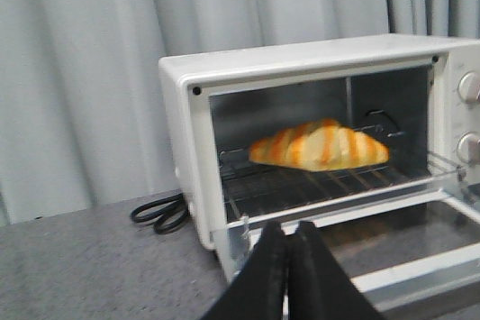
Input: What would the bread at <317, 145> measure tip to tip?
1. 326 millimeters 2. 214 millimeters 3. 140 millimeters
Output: 3
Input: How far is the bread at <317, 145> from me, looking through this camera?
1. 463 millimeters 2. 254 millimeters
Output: 1
